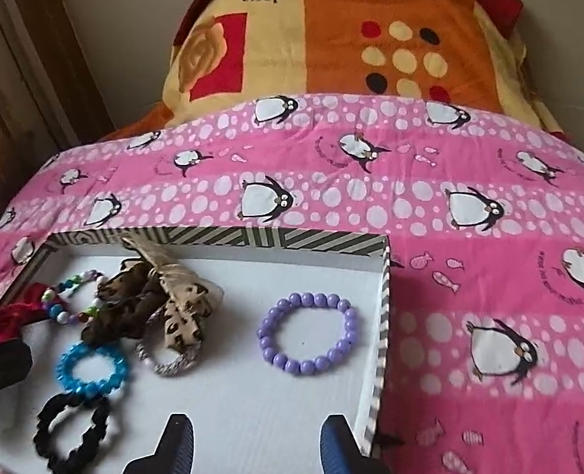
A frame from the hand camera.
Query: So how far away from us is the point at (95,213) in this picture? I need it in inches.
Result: Roughly 16.7 inches.
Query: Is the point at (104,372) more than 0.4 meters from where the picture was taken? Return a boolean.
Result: False
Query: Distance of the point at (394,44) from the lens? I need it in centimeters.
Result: Roughly 47.2 centimeters.
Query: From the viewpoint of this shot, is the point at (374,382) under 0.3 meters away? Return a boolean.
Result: True
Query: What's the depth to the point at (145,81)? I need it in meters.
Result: Roughly 0.772 meters.
